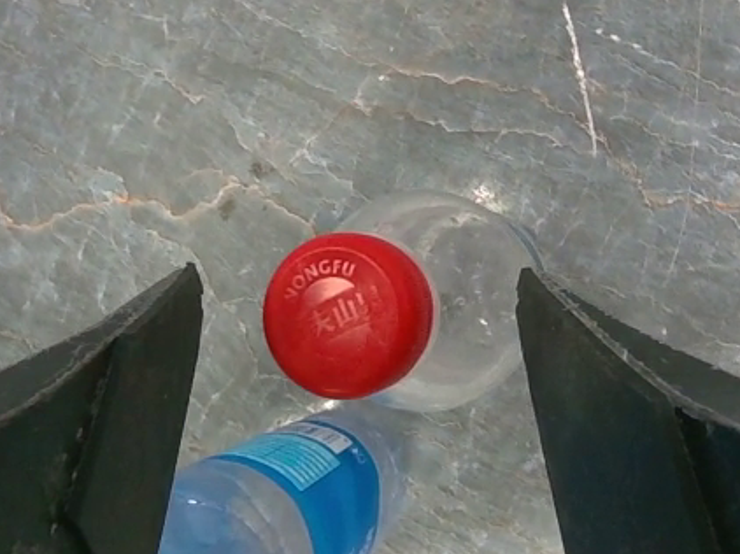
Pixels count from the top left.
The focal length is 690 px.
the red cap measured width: 3.2 cm
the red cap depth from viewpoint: 12.6 cm
